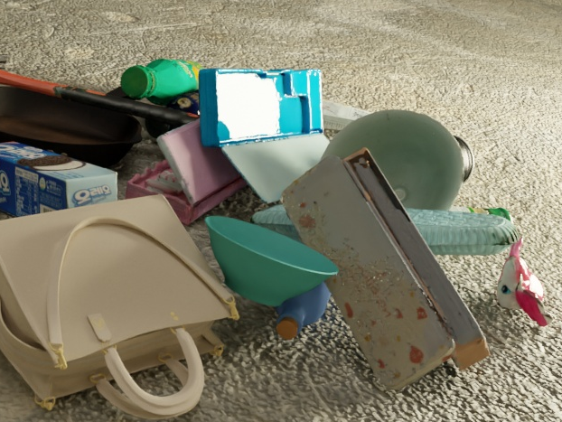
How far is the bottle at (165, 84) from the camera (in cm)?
119.7
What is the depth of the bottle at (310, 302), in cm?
76.0
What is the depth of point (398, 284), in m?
0.708
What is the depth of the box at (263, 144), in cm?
101.5
